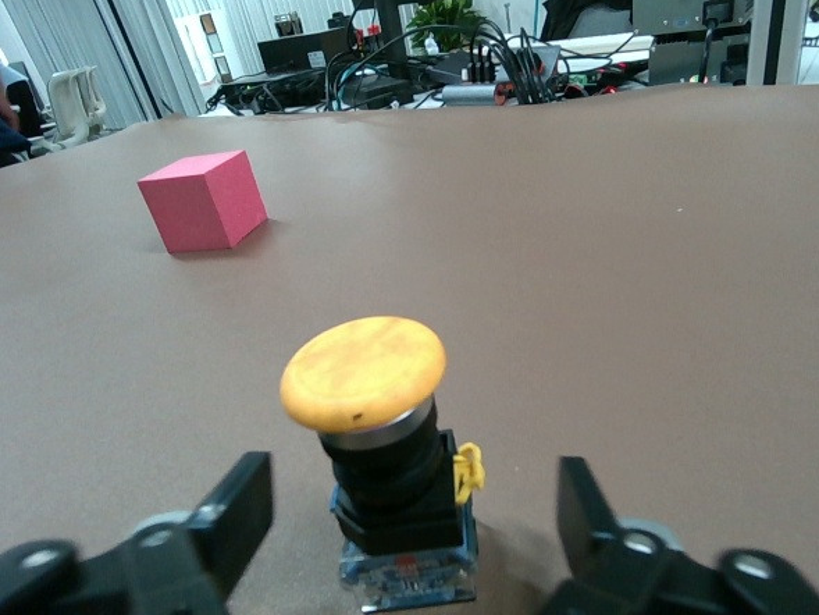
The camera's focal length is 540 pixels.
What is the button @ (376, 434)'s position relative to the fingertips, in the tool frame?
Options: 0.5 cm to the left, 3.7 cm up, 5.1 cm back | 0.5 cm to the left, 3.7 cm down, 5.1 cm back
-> 0.5 cm to the left, 3.7 cm up, 5.1 cm back
